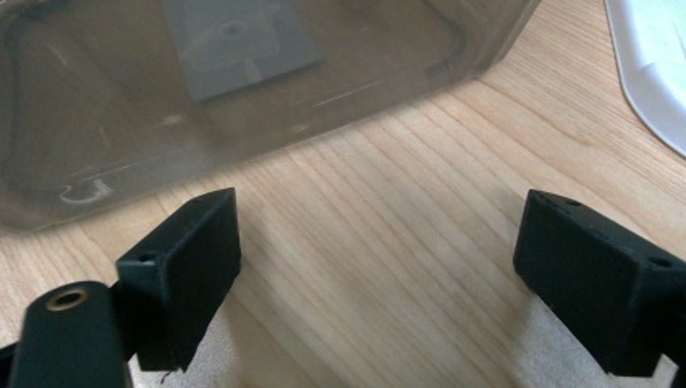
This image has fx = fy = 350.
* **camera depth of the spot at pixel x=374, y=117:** 5.0 in
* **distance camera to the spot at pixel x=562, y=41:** 5.6 in
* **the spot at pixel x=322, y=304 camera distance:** 3.8 in
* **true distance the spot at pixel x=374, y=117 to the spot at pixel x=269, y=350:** 3.2 in
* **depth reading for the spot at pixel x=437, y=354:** 3.5 in
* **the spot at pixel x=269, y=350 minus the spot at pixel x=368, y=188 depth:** -0.9 in
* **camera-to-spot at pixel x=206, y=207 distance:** 3.1 in
